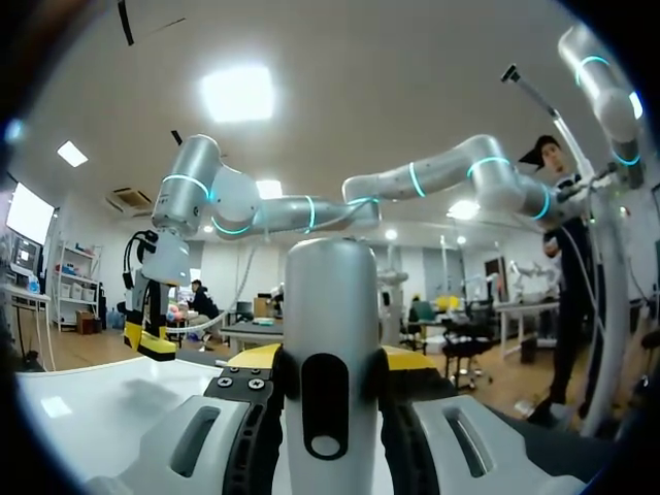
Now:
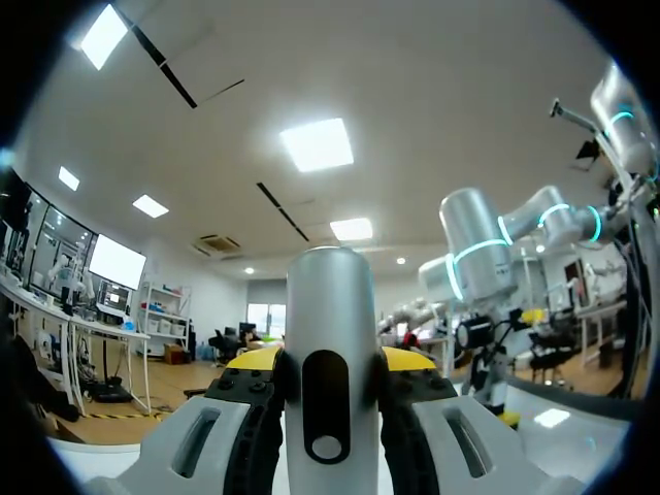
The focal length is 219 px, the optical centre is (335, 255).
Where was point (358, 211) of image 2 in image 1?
[272, 174]
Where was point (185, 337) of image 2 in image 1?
[95, 303]
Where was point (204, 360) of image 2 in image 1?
[114, 328]
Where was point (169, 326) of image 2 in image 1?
[80, 290]
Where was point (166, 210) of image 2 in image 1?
[86, 159]
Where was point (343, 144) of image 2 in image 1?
[266, 94]
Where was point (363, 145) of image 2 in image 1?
[286, 101]
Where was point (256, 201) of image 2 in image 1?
[169, 151]
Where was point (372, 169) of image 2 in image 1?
[291, 128]
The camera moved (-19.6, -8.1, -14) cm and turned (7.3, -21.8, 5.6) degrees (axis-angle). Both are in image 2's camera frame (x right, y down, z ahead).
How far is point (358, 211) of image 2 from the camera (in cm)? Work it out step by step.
In image 1: (272, 174)
Lens distortion: too large to triangulate
Depth by eye: about 313.0 cm
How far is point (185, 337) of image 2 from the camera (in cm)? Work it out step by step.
In image 1: (95, 303)
Lens distortion: too large to triangulate
Depth by eye: about 361.5 cm
